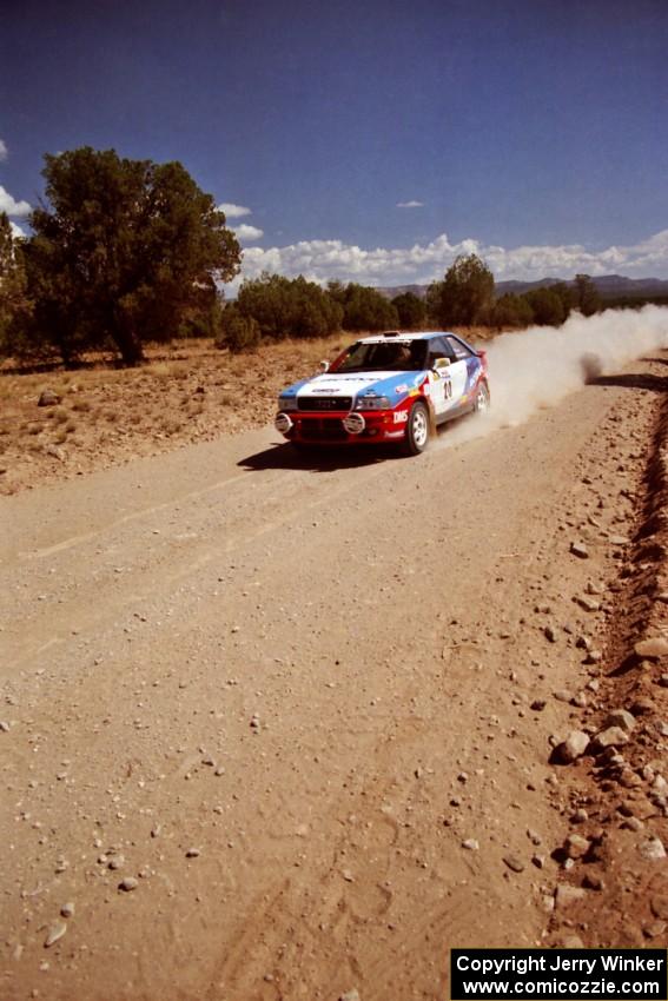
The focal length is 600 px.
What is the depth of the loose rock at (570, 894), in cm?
208.6
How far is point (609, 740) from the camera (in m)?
2.75
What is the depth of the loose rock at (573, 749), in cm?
274.7
